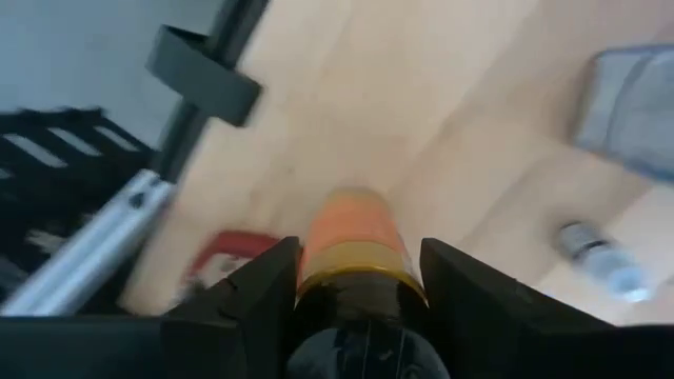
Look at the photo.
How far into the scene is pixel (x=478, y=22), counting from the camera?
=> Approximately 15.1 centimeters.
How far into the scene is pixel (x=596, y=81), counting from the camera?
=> Approximately 14.7 centimeters.
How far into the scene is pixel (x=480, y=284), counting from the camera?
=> Approximately 7.2 centimeters.
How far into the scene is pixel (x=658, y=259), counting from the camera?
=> Approximately 16.7 centimeters.
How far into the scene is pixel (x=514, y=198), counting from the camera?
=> Approximately 17.1 centimeters.
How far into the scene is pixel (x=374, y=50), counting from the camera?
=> Approximately 16.3 centimeters.
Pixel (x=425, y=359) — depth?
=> Approximately 6.3 centimeters.
